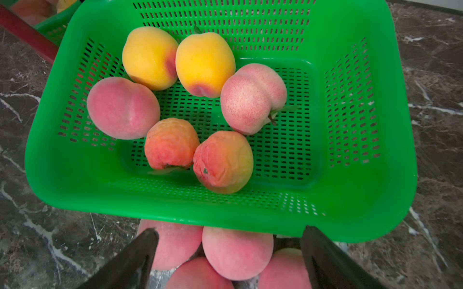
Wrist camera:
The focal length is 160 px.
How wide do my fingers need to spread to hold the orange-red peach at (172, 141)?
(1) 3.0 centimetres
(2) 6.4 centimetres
2
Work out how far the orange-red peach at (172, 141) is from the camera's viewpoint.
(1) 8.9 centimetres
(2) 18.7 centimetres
2
